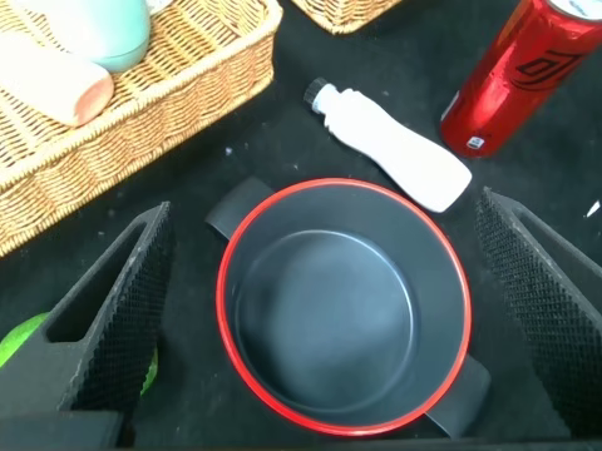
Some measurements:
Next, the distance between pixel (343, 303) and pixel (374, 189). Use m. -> Close to 0.089 m.
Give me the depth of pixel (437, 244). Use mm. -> Looks like 255 mm.
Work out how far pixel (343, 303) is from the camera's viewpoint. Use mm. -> I'd estimate 295 mm.
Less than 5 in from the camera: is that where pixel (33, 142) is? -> No
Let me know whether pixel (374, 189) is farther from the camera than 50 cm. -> No
